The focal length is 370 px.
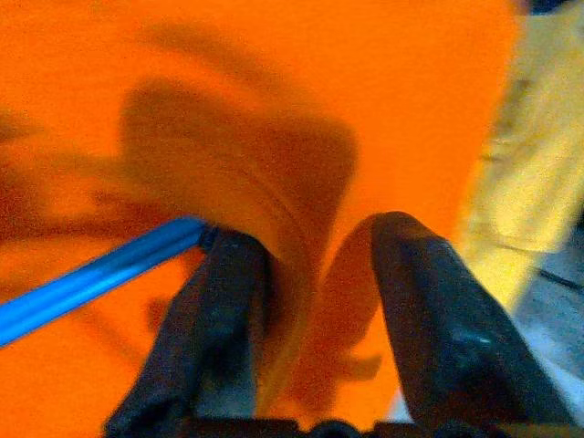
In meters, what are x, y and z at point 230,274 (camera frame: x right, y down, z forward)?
(-0.011, 0.011, 0.067)

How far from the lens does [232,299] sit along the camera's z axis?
6.4 cm

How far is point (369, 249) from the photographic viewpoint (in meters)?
0.10

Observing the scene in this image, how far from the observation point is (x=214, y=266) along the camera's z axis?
69 mm

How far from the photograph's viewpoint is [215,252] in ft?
0.24

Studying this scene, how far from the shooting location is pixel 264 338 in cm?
7.6

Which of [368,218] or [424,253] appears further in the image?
[368,218]

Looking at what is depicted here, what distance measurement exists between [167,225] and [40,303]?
0.109ft

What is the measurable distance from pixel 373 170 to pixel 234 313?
5.9cm

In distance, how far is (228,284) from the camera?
0.07m

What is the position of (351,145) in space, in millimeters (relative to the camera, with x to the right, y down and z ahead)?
(16, -19, 97)

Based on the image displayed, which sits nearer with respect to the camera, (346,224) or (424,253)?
(424,253)

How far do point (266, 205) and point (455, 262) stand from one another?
0.129 feet

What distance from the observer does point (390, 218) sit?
89mm

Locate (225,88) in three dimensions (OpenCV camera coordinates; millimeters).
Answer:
(-15, -29, 85)

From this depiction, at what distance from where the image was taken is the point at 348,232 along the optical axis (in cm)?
10.0

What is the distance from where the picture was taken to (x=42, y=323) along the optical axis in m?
0.08

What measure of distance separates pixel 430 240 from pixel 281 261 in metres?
0.03

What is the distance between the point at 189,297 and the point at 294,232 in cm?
2.4

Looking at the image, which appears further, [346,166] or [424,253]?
[346,166]
